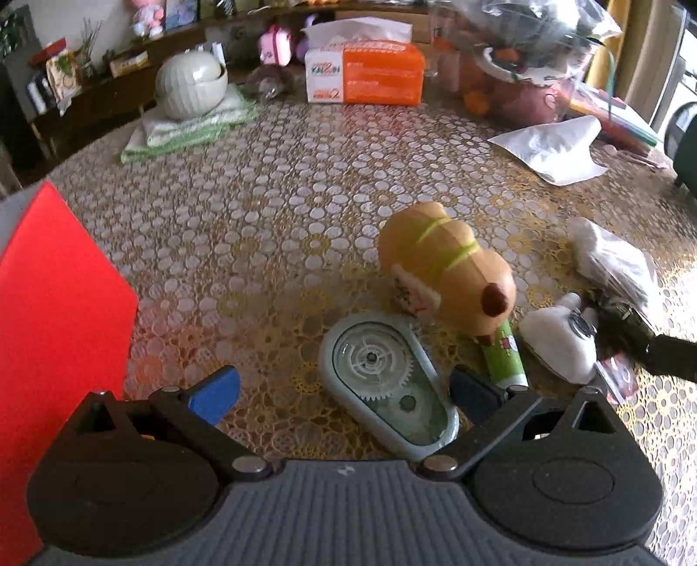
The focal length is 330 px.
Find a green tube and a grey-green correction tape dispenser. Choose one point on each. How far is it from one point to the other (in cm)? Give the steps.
Green tube: pixel (505, 361), depth ≈ 14.7 cm
Grey-green correction tape dispenser: pixel (386, 383), depth ≈ 14.7 cm
Difference in the image plane ≈ 6.2 cm
Depth difference = 14.7 − 14.7 = 0.0 cm
Total distance = √(difference in the image plane² + depth difference²) = √(6.2² + 0.0²) = 6.2 cm
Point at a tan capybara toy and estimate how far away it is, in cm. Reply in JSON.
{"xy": [449, 270], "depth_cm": 13.0}
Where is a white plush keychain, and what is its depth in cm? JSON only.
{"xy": [558, 344], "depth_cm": 14.4}
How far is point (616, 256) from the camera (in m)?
0.18
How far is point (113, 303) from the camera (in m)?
0.16
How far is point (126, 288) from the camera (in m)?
0.18
